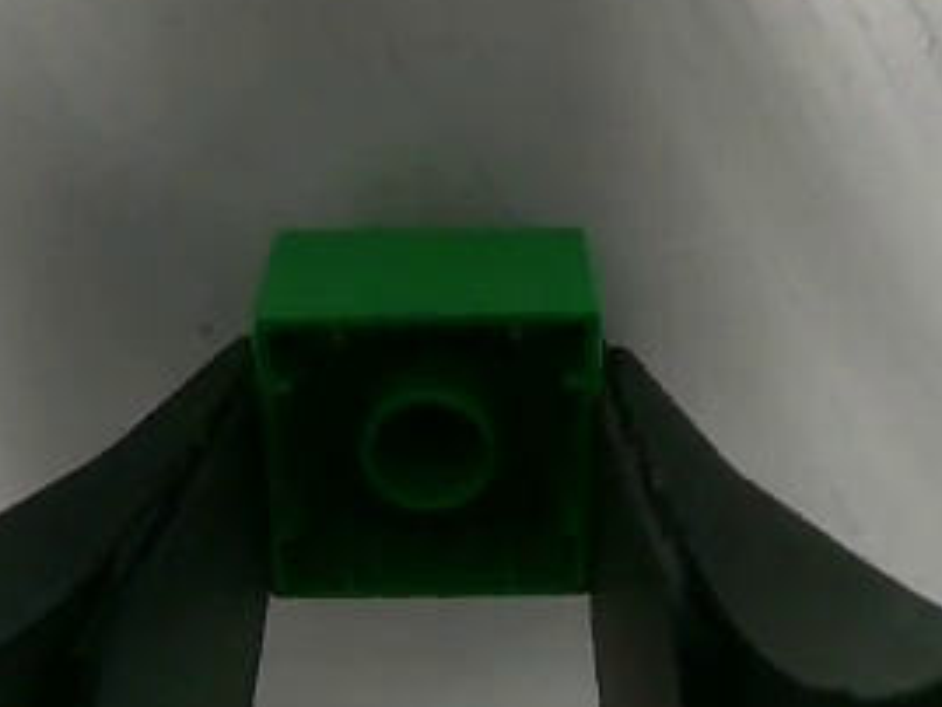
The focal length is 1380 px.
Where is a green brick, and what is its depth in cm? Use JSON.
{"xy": [428, 358], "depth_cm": 12.8}
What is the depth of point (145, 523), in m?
0.093
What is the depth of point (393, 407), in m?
0.125
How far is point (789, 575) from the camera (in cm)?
8.4
